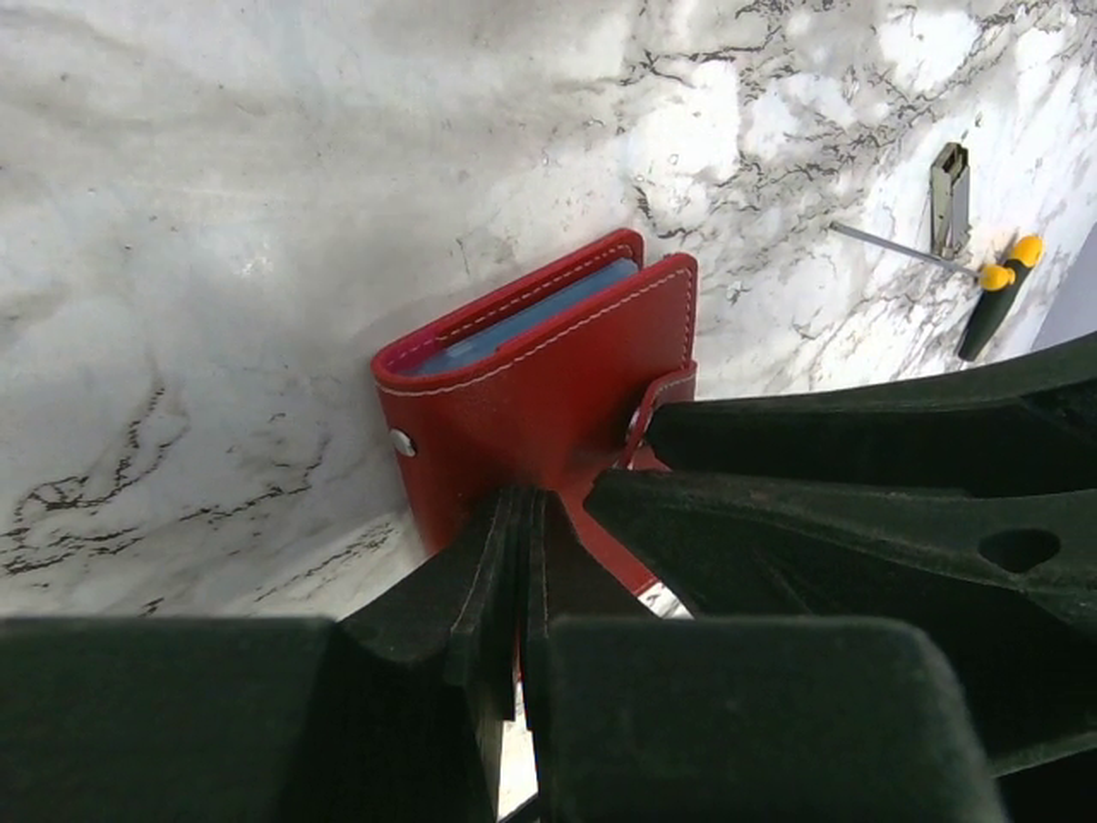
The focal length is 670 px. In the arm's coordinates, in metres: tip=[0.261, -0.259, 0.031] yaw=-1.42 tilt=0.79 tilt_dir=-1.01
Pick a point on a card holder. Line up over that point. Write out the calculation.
Card holder: at (539, 412)
Where the gripper would land: (472, 467)
Error right in the picture ≈ 0.004 m
Error up in the picture ≈ 0.023 m
Picture right, in the arm's axes = (cos(yaw), sin(yaw)) = (cos(-1.42), sin(-1.42)) = (0.150, -0.989)
Picture up, in the arm's axes = (-sin(yaw), cos(yaw)) = (0.989, 0.150)
Move = error right × picture right + error up × picture up = 0.004 × (0.150, -0.989) + 0.023 × (0.989, 0.150) = (0.023, -0.001) m
Target = tip + move = (0.261, -0.259) + (0.023, -0.001) = (0.284, -0.260) m
Distance to move = √(0.023² + (-0.001)²) = 0.023 m
Already lined up (within 0.02 m)? 0.023 ≥ 0.02, so no
